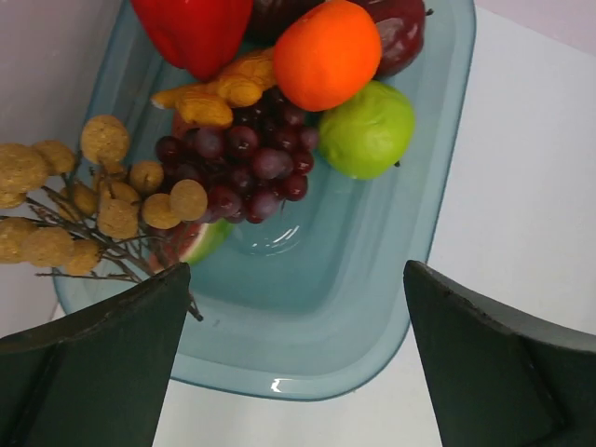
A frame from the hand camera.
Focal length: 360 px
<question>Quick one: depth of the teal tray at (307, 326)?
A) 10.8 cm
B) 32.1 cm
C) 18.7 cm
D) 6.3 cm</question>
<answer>B)</answer>
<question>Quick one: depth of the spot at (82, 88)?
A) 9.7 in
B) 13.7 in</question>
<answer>A)</answer>
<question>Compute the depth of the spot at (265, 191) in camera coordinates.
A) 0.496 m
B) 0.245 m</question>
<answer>B)</answer>
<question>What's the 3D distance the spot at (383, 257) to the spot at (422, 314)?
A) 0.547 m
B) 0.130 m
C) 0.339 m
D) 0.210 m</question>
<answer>D)</answer>
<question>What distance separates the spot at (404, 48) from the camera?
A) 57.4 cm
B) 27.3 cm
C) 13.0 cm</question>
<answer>B)</answer>
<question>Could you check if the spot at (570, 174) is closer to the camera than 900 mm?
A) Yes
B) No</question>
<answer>A)</answer>
